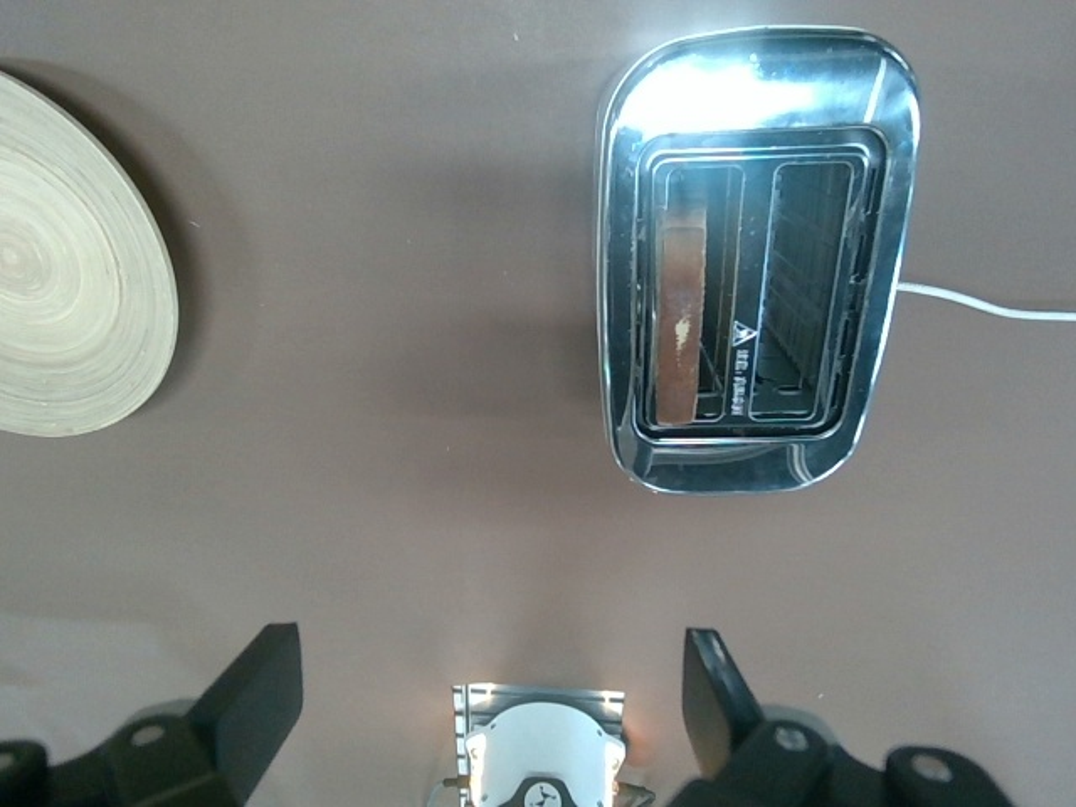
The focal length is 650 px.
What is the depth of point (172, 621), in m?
0.720
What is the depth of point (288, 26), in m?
0.458
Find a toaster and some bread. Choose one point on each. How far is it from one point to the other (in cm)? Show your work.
Toaster: pixel (757, 101), depth ≈ 30.0 cm
Bread: pixel (681, 321), depth ≈ 32.5 cm
Offset across the image ≈ 10.4 cm
Depth offset = 32.5 - 30.0 = 2.5 cm
Total distance = sqrt(offset across the image^2 + depth offset^2) = sqrt(10.4^2 + 2.5^2) = 10.7 cm
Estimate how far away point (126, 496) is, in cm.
64.6
